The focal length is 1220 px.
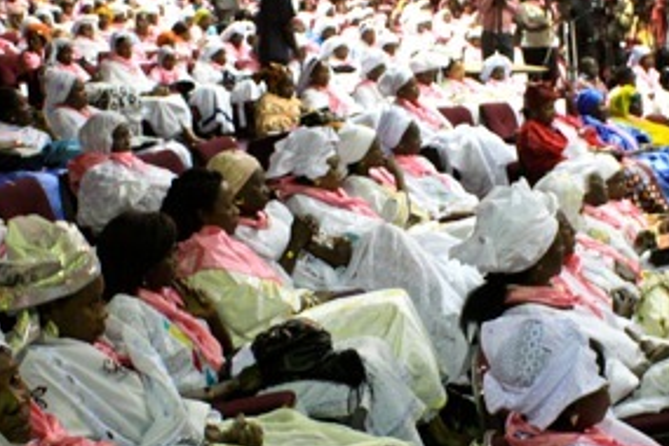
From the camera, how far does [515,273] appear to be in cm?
322

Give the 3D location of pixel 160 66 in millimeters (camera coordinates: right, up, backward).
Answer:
(-1503, 1353, -10577)

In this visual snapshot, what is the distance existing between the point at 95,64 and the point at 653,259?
661 centimetres

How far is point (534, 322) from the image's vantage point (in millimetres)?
2354

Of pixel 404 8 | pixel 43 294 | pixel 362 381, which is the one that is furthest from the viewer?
pixel 404 8

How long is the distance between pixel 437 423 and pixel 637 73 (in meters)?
7.82

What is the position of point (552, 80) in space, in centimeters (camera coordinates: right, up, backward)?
(198, 129, -1102)

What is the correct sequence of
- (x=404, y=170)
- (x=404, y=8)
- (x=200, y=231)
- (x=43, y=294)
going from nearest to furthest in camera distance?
(x=43, y=294)
(x=200, y=231)
(x=404, y=170)
(x=404, y=8)

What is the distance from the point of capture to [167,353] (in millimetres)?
3237

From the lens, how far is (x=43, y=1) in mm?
15121

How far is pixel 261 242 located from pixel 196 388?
1.25m

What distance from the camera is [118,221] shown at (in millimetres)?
3400

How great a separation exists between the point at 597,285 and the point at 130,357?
2.02 metres

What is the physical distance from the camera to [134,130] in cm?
764

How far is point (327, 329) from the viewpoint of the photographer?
3.72 m

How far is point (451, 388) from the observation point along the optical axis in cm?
409

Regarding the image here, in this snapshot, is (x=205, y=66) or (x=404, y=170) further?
(x=205, y=66)

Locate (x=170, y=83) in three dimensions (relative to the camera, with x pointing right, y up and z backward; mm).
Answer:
(-1340, 1141, -9969)

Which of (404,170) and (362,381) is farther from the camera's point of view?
(404,170)

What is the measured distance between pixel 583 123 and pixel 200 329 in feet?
16.0

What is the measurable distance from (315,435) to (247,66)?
9.05 m

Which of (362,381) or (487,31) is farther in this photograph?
(487,31)

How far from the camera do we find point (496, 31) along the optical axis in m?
11.8
